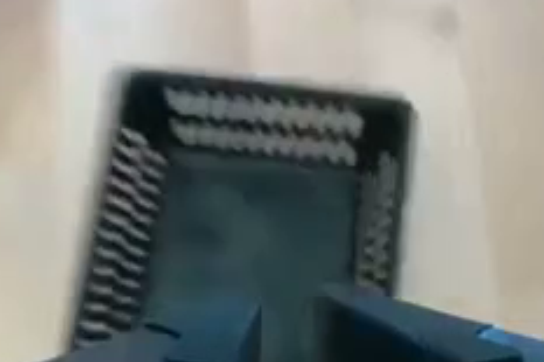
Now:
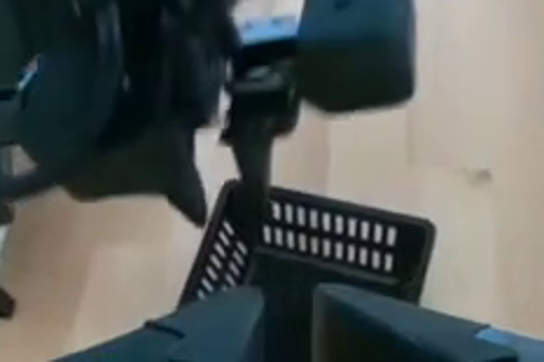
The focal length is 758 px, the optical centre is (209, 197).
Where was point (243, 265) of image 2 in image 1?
[163, 180]
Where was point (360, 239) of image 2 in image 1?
[313, 131]
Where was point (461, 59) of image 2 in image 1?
out of view
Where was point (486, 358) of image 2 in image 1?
on the gripper
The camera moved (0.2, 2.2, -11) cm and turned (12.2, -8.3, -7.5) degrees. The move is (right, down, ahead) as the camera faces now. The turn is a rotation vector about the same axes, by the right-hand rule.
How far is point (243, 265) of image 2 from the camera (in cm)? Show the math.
In image 1: (163, 180)
Lens distortion: small
Corrected for the turn = (163, 180) rotated by (-12.2, 8.3, 7.5) degrees = (265, 344)
Disparity in y = 344 - 265 = 79 px
Pixels from centre = 344 - 197 = 147 px
Depth = (focal length × move down - pixels from centre × move ahead) / disparity = (758 × 2.2 - 147 × (-11)) / 79 = (1667.6 - (-1617)) / 79 = 3284.6 / 79 = 41.6 cm
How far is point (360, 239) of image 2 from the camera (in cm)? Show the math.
In image 1: (313, 131)
Lens distortion: small
Corrected for the turn = (313, 131) rotated by (-12.2, 8.3, 7.5) degrees = (426, 316)
Disparity in y = 316 - 239 = 77 px
Pixels from centre = 316 - 197 = 119 px
Depth = (focal length × move down - pixels from centre × move ahead) / disparity = (758 × 2.2 - 119 × (-11)) / 77 = (1667.6 - (-1309)) / 77 = 2976.6 / 77 = 38.7 cm
